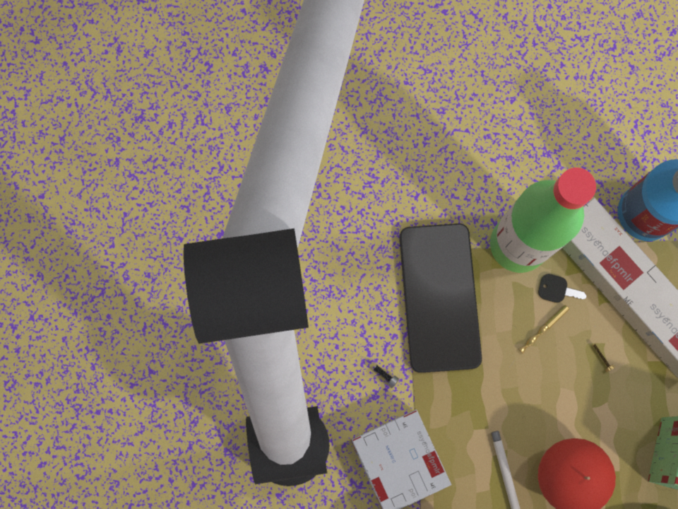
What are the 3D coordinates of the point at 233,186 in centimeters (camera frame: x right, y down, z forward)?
(-10.8, -7.0, 102.0)

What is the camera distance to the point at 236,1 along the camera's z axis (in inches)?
41.66

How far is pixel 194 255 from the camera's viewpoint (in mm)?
549

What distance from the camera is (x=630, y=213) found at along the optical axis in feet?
3.235

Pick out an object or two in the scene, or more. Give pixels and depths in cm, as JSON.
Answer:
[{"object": "bolt", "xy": [386, 376], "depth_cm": 97.8}]

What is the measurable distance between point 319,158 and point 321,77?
0.213 feet

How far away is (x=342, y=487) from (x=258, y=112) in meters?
0.389

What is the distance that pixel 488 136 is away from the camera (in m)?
1.036

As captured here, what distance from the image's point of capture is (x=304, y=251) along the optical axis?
1.009m

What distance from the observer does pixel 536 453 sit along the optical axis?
0.975 meters

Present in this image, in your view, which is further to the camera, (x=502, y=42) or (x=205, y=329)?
(x=502, y=42)

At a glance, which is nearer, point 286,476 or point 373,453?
point 286,476

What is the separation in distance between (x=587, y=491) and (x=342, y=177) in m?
0.387

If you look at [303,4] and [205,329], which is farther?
[303,4]

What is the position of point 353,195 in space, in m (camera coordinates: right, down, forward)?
(0.015, -0.060, 1.021)

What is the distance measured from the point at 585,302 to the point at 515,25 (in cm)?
30.4

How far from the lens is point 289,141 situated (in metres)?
0.622

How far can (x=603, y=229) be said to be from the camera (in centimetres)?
98.0
